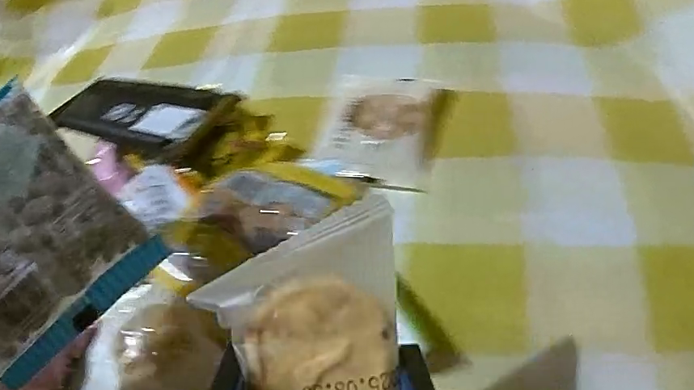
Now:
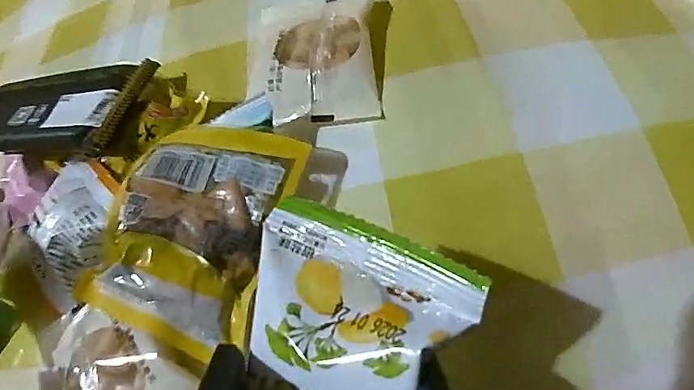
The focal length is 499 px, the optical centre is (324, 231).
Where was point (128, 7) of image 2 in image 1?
[230, 38]
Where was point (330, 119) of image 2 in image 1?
[379, 182]
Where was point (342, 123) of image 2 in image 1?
[388, 187]
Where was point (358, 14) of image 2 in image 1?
[423, 98]
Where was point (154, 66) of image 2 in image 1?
[243, 101]
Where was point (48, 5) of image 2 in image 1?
[159, 15]
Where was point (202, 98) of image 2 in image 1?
[276, 138]
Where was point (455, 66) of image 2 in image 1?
[492, 161]
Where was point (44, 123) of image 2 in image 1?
[136, 124]
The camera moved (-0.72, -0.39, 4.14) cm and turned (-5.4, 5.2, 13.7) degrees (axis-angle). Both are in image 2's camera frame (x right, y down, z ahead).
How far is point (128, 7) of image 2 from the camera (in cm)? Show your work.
Match in image 1: (230, 38)
Lens distortion: too large to triangulate
Estimated depth ≈ 30.9 cm
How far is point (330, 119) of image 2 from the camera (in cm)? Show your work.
Match in image 1: (379, 182)
Lens distortion: small
With the camera's turn undone = (379, 182) rotated by (5.4, -5.2, -13.7) degrees = (315, 128)
Disparity in x = 315 − 330 = -15 px
Pixels from centre = 315 − 324 = -9 px
Depth = (focal length × move right − pixels from centre × move ahead) ÷ disparity = (499 × (-0.72) − (-9) × 4.14) ÷ (-15) = (-359.28 − (-37.26)) ÷ (-15) = -322.02 ÷ (-15) = 21.5 cm
